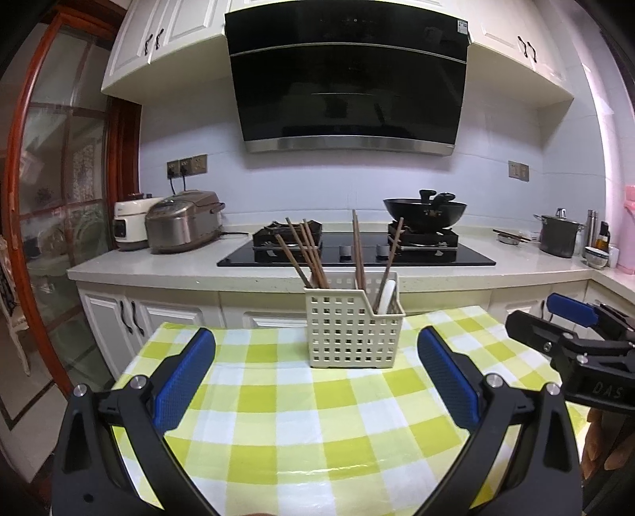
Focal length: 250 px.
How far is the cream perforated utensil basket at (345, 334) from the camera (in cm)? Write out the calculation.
Physical size: about 14.3 cm
Edge pixels: (306, 319), (403, 319)
Apparent size = 403 - 306 = 97 px
Distance from the camera = focal length * physical size / apparent size = 250 * 14.3 / 97 = 36.9 cm
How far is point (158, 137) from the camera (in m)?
1.017
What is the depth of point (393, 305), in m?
0.387
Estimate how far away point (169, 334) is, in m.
0.461
